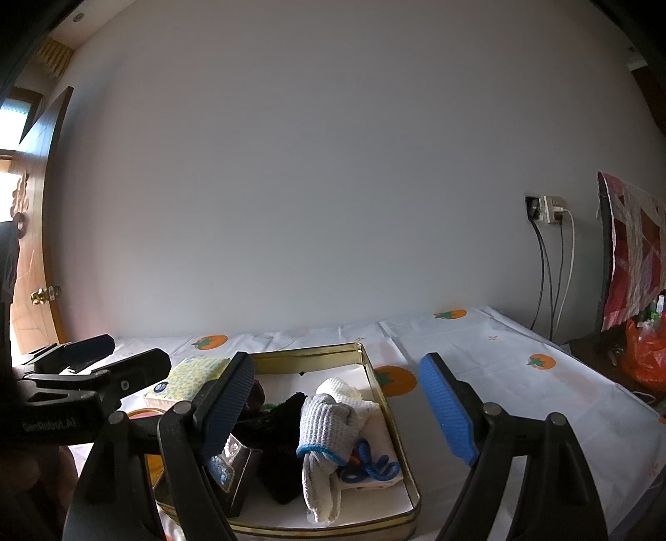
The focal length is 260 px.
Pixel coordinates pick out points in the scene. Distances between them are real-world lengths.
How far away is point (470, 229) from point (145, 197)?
3.006 feet

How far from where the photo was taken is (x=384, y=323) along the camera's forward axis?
0.602m

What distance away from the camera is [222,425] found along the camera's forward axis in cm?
7.4

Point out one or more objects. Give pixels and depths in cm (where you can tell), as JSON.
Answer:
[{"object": "worktop", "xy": [520, 374], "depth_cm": 28.8}, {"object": "blue cuff", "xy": [329, 425], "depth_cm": 17.8}, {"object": "folded white cloth", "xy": [366, 409], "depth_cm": 22.6}, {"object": "blue looped cord", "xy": [370, 462]}]

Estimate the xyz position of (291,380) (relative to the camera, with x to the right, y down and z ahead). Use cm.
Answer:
(-6.7, 14.4, 36.9)

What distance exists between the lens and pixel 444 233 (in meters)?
0.587

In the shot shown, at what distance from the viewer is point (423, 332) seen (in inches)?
20.29

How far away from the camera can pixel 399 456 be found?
0.544 feet

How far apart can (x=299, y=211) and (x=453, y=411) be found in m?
0.563

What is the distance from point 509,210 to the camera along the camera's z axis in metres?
0.573

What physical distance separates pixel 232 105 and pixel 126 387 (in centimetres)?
71.1

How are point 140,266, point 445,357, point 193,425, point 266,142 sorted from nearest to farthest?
1. point 193,425
2. point 445,357
3. point 266,142
4. point 140,266

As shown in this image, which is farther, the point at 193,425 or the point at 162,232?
the point at 162,232

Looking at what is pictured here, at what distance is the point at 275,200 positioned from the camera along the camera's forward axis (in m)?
0.574

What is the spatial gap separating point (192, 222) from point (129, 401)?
465 millimetres

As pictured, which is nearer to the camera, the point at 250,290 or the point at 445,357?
the point at 445,357

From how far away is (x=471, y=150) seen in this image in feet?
1.795

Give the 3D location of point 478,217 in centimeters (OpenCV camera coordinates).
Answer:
(37.4, -18.1, 57.8)
